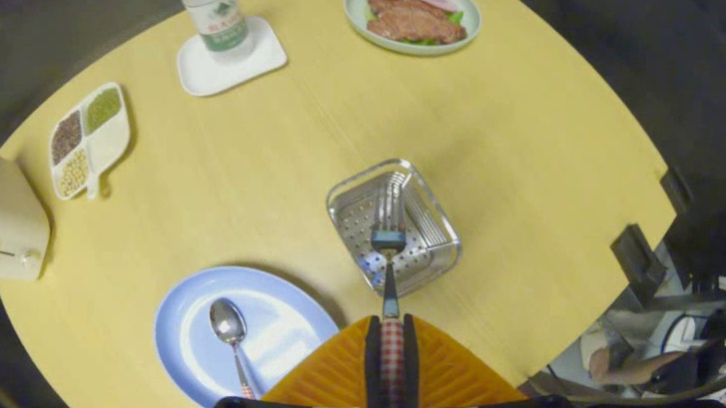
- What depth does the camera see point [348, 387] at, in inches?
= 3.3
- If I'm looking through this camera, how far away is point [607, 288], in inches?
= 12.4
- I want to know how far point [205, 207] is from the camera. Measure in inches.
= 12.9
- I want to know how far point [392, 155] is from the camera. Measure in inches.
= 14.0
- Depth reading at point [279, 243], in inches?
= 12.8
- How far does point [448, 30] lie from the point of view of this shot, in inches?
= 14.4
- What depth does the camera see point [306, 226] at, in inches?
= 13.0
